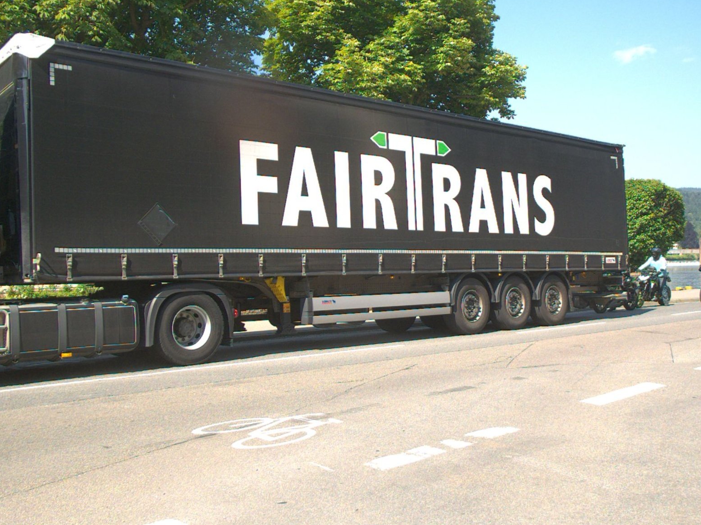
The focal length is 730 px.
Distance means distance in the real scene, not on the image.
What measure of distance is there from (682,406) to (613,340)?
5.14 m

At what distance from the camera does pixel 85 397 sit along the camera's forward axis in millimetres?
7864

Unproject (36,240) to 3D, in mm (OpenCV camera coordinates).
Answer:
(-3793, -258, 8950)

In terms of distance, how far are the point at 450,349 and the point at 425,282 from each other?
272 cm

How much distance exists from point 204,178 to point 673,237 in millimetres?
24469

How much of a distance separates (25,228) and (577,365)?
7.16 meters

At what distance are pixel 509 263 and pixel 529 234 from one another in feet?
3.44

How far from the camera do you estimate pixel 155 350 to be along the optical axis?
1030 cm

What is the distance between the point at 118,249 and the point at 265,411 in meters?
3.55

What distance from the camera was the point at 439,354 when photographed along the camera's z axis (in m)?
10.8

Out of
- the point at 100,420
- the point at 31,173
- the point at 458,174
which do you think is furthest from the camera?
the point at 458,174

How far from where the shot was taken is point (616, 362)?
9788mm

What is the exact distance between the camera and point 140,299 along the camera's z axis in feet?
32.2

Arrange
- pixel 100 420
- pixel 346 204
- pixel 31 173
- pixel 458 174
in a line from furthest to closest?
pixel 458 174
pixel 346 204
pixel 31 173
pixel 100 420

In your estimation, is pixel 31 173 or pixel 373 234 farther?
pixel 373 234

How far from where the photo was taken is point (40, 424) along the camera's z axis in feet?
21.7

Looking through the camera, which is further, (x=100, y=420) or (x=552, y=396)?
(x=552, y=396)

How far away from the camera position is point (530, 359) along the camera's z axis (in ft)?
33.4

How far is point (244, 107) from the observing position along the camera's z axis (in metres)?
10.7

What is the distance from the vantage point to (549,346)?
37.8 feet

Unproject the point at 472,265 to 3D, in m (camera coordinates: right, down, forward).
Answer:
(2.33, 0.05, 13.82)

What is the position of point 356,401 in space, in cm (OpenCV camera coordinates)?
(6, 137, 752)

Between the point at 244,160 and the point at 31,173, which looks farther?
the point at 244,160
